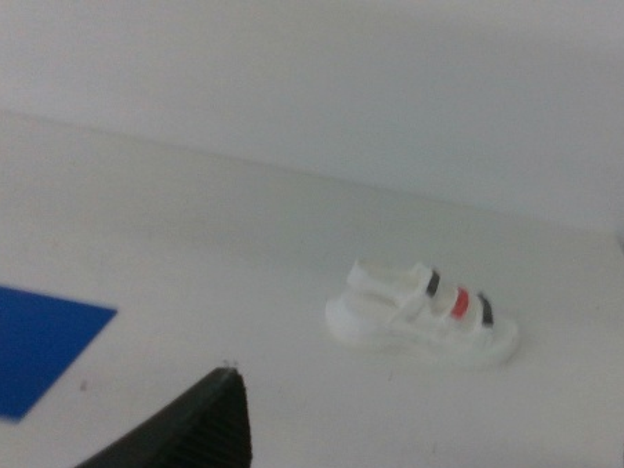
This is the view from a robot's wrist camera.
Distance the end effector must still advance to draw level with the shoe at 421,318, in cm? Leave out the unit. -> 26.9
